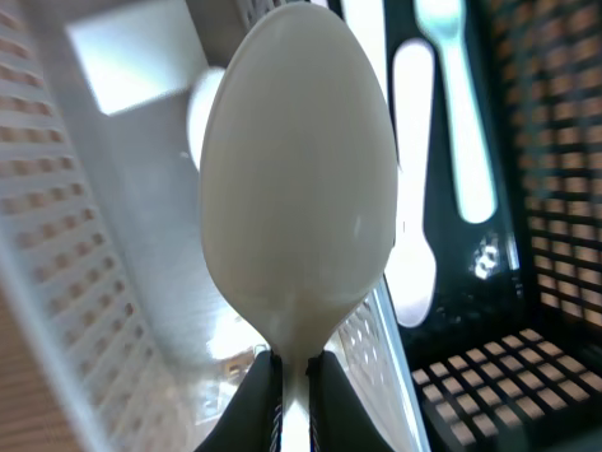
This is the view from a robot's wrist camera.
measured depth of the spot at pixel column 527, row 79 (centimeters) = 20.4
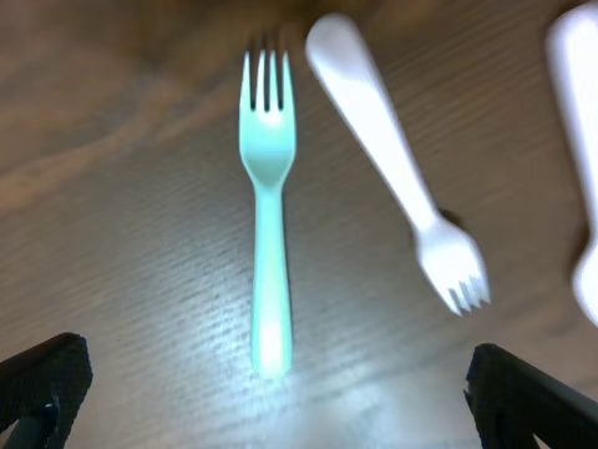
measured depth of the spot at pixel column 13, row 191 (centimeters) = 18.5
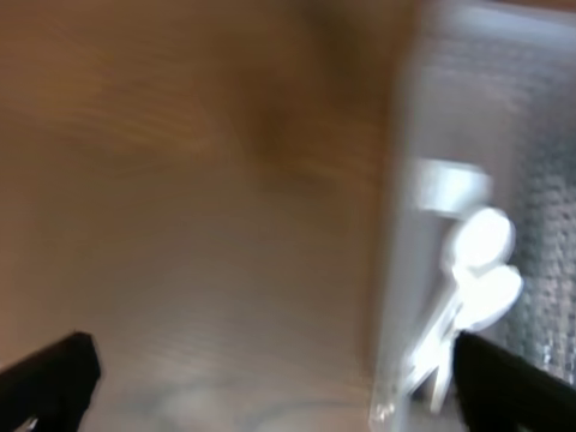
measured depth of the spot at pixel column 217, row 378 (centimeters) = 33.2
